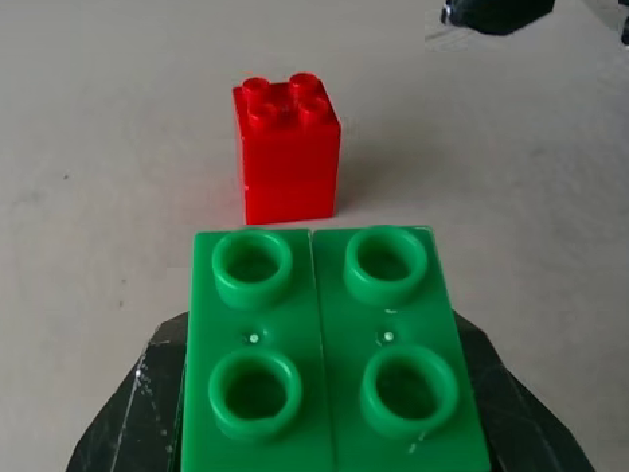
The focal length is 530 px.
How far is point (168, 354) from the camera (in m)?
0.077
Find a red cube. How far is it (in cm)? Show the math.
Location: (286, 120)
Edge pixels: (283, 82), (296, 219)
Apparent span = √((296 - 283)² + (219 - 82)²) = 138 px
True span ≈ 4.5 cm
Depth = focal length · true span / apparent span = 530 · 4.5 / 138 = 17.3 cm
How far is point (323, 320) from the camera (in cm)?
6.9
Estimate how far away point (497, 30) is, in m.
0.156
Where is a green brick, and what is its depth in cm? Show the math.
Location: (257, 456)
Edge pixels: (186, 371), (323, 371)
Apparent span = 323 - 186 = 137 px
True span ≈ 1.7 cm
Depth = focal length · true span / apparent span = 530 · 1.7 / 137 = 6.6 cm
